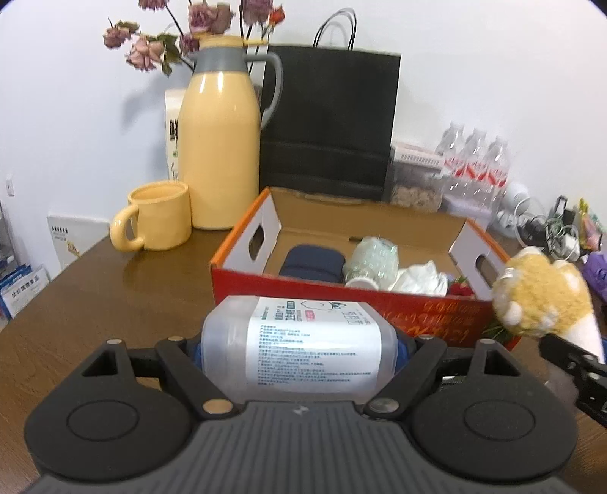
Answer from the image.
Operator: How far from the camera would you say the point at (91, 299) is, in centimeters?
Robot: Its depth is about 26.7 centimeters.
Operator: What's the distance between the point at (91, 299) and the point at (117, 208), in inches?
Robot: Just about 24.8 inches.
